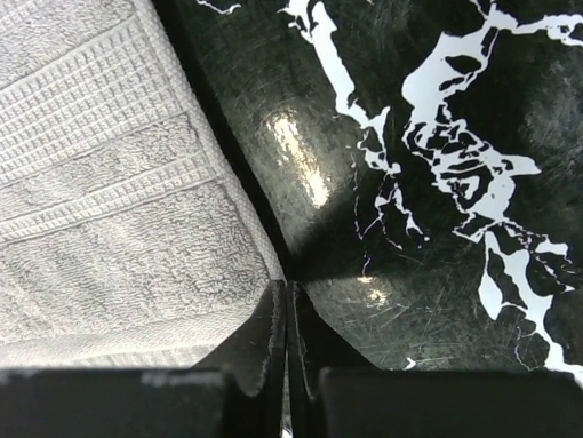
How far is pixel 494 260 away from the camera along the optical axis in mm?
131

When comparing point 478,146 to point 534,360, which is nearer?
point 478,146

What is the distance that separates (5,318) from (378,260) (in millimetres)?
183

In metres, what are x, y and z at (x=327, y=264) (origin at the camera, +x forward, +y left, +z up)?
(0.151, -0.012, -0.015)

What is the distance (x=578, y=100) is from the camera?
0.353 ft

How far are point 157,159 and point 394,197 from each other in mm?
79

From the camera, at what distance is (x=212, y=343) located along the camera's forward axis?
0.567ft

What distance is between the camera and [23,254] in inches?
7.39

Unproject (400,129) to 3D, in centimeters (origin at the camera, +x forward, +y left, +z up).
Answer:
(12.4, -3.0, 2.5)

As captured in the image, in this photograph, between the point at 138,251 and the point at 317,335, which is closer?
the point at 317,335

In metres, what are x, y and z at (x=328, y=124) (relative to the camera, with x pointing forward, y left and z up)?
(0.130, -0.011, 0.027)

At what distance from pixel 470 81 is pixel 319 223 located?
2.36 inches

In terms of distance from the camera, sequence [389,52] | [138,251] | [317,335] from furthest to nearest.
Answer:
[138,251] > [389,52] > [317,335]

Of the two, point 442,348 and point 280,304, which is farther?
point 442,348

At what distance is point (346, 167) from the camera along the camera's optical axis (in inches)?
5.27

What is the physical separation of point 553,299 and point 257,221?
93mm

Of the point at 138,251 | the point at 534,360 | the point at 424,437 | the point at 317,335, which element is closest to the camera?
the point at 424,437

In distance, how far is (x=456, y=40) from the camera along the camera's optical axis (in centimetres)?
11.1

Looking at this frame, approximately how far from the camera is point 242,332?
0.100 meters

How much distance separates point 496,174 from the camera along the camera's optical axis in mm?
121

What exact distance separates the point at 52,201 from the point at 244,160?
8.2 centimetres

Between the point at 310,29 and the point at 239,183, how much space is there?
0.052m

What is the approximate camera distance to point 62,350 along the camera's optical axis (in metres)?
0.205
